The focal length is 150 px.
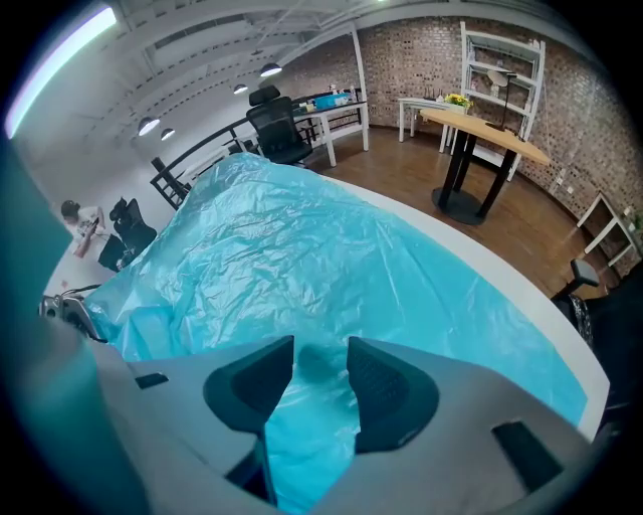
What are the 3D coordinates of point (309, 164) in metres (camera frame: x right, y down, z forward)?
(-0.212, -1.530, 2.169)

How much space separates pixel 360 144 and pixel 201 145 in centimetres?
258.2

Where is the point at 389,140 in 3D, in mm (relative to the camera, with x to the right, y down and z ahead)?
(1199, -2189, 2198)

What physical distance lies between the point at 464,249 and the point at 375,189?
62.94 inches

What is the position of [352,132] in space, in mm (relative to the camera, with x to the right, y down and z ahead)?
(661, -2947, 2834)

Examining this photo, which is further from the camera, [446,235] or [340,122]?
[340,122]

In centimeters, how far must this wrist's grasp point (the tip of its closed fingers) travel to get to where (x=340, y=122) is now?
409.1

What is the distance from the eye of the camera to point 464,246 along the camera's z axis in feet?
0.379

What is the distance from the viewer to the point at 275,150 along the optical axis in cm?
152.5

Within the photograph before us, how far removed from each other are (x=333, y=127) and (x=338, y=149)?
99.4 centimetres

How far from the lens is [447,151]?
1.715 metres

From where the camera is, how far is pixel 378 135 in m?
2.438

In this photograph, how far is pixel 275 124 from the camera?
1.296 m

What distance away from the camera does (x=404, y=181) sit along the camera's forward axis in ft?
4.752

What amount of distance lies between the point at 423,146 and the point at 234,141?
3102 mm

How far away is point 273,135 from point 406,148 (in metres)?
2.009

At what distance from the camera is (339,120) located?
2648 millimetres

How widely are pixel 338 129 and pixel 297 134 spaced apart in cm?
207.4

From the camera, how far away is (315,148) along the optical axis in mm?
2589

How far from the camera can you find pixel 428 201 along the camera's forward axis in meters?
1.221

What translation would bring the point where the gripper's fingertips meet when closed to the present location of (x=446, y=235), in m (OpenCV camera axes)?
(0.134, -0.079, 0.023)
